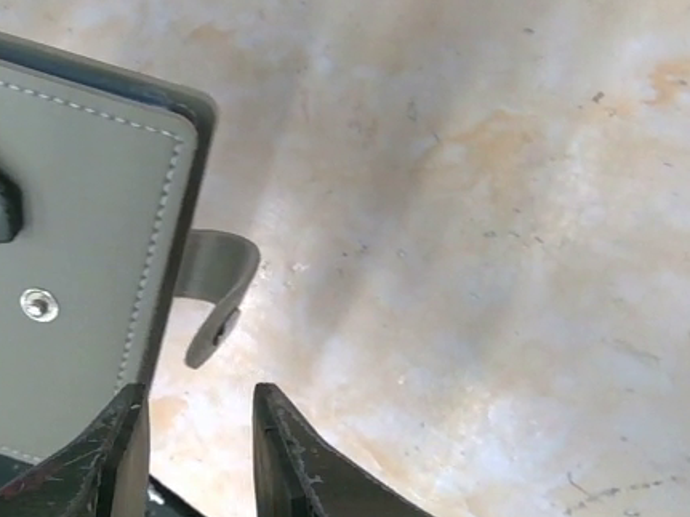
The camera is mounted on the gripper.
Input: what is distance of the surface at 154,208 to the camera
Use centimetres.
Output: roughly 13.4 centimetres
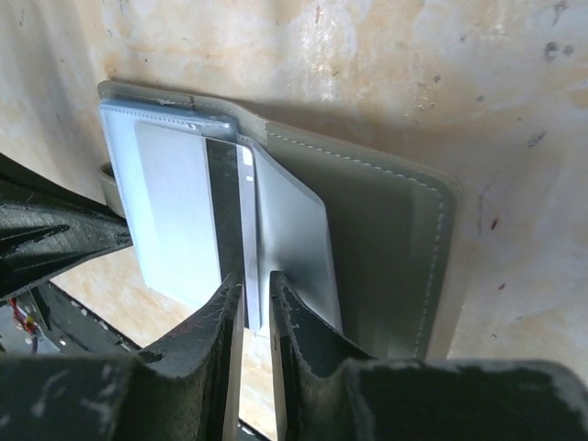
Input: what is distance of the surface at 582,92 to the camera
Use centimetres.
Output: roughly 8.3 centimetres
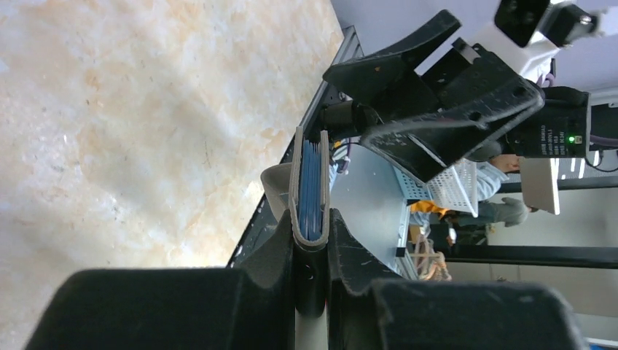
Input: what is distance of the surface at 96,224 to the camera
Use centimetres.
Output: roughly 23.0 centimetres
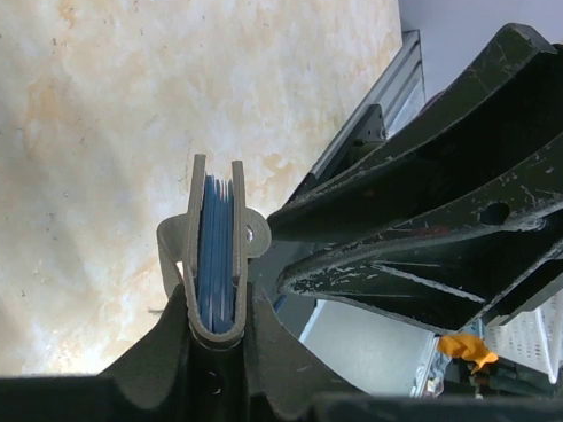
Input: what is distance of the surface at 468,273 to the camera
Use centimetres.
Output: roughly 20.4 centimetres
